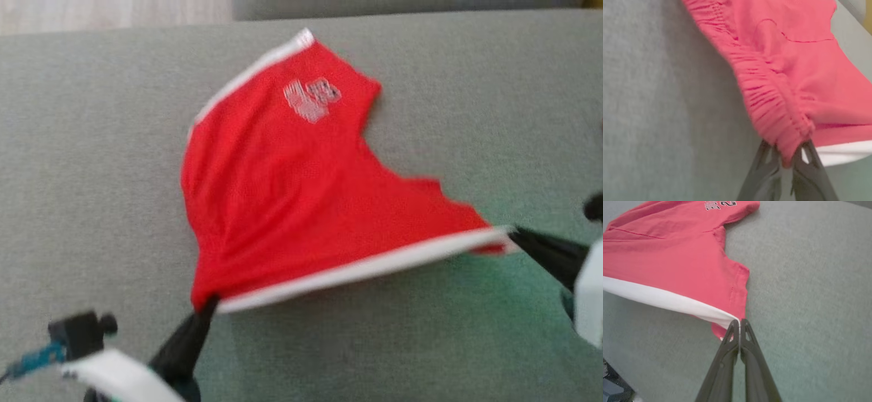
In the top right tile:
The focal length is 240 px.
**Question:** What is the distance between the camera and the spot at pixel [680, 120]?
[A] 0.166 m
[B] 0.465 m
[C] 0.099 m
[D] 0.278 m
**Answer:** [A] 0.166 m

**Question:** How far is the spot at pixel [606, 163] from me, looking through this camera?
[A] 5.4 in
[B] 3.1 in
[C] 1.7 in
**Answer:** [A] 5.4 in

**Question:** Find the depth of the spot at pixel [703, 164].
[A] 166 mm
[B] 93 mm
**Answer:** [A] 166 mm

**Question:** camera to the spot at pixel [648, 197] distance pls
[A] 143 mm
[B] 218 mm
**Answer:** [A] 143 mm

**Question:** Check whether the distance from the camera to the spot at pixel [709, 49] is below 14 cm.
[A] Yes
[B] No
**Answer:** [B] No

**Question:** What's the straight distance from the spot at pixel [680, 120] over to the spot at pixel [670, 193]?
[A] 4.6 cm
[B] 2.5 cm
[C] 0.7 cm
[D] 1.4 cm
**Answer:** [A] 4.6 cm

